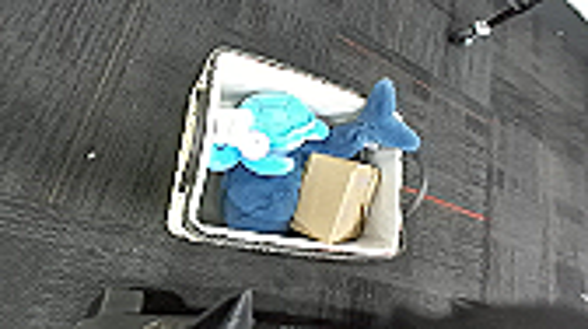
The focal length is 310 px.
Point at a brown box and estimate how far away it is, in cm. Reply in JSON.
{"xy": [334, 197], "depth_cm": 50.5}
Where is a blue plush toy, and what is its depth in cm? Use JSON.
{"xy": [264, 131], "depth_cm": 51.9}
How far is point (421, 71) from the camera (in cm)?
94.0
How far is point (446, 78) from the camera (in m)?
0.988
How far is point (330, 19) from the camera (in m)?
0.811
